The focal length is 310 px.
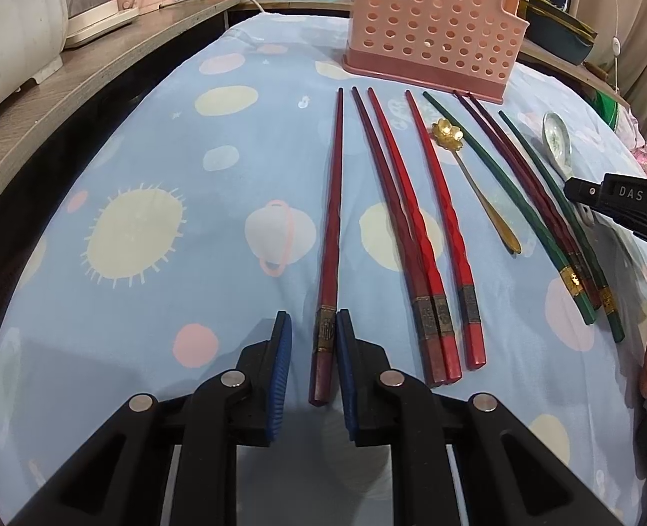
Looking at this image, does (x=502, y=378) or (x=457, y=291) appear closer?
(x=502, y=378)

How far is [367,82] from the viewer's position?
9.89 inches

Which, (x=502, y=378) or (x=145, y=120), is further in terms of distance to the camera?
(x=145, y=120)

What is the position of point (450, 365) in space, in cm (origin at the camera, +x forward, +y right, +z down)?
(11.7, 5.3, 4.4)

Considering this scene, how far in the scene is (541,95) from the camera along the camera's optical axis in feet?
1.057

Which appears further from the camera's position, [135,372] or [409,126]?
[409,126]

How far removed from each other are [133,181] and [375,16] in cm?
24.8

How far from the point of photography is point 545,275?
149 mm

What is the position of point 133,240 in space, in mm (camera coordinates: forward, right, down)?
(142, -102, -11)

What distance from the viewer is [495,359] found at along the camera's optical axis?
122 mm

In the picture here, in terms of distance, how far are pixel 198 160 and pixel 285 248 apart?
0.295 feet

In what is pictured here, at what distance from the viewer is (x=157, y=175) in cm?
16.9

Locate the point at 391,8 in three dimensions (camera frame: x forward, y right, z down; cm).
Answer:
(20.2, 6.5, -22.7)

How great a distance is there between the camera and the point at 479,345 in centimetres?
12.3

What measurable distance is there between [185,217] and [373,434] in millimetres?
139

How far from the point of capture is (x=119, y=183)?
16.4 cm

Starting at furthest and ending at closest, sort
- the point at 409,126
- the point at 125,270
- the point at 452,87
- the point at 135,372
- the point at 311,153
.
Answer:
the point at 452,87 > the point at 409,126 > the point at 311,153 > the point at 125,270 > the point at 135,372

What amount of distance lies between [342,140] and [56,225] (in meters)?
0.206

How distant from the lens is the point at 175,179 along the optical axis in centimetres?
16.7

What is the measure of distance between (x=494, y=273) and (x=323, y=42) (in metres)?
0.336

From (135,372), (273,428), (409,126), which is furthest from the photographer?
(409,126)

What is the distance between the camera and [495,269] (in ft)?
0.488

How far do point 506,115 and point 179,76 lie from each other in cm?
34.4
